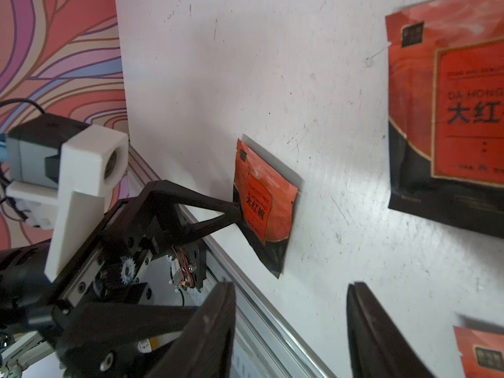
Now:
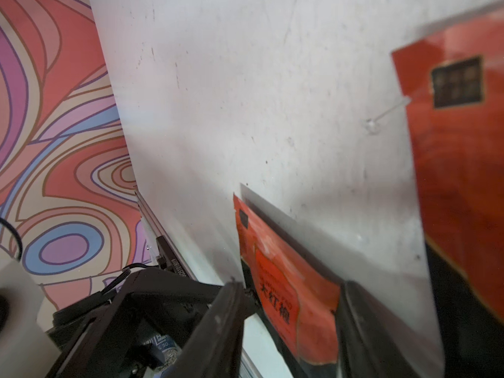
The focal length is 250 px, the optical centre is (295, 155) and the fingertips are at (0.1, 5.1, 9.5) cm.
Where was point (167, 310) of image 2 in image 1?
[175, 210]
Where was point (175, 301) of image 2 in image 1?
[185, 203]
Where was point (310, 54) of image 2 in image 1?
[336, 18]
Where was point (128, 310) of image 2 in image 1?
[150, 203]
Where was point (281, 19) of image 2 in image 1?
out of view
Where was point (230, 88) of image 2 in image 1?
[269, 40]
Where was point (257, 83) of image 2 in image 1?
[294, 36]
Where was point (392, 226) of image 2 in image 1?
[371, 121]
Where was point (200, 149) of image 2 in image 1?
[226, 91]
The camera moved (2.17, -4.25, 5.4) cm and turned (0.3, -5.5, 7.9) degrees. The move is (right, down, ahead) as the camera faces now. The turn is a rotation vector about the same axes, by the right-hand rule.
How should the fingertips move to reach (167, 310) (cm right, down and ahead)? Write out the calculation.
In image 1: (175, 210)
Lens distortion: small
Without the rotation = (175, 210) rotated by (-0.3, 5.5, -7.9) degrees = (211, 223)
Disparity in y = 223 − 310 = -87 px
Pixels from centre = 223 − 155 = 68 px
Depth = (focal length × move down − pixels from centre × move ahead) / disparity = (250 × (-4.25) − 68 × 5.4) / (-87) = (-1062.5 − 367.2) / (-87) = -1429.7 / (-87) = 16.4 cm
Right of the camera ≈ -8.4 cm
Down from the camera ≈ 9.5 cm
From the fingertips = (right, down, depth) − fingertips = (-8.4, 9.5, 16.4) − (0.1, 5.1, 9.5) = (-8.5, 4.4, 6.9) cm
Between the fingers? no
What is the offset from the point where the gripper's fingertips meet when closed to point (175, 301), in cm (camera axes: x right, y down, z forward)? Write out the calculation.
In image 1: (185, 203)
Lens distortion: small
Without the rotation = (185, 203) rotated by (-0.3, 5.5, -7.9) degrees = (220, 215)
Disparity in y = 215 − 301 = -86 px
Pixels from centre = 215 − 155 = 60 px
Depth = (focal length × move down − pixels from centre × move ahead) / disparity = (250 × (-4.25) − 60 × 5.4) / (-86) = (-1062.5 − 324) / (-86) = -1386.5 / (-86) = 16.1 cm
Right of the camera ≈ -7.7 cm
Down from the camera ≈ 8.8 cm
From the fingertips = (right, down, depth) − fingertips = (-7.7, 8.8, 16.1) − (0.1, 5.1, 9.5) = (-7.8, 3.7, 6.6) cm
Between the fingers? no
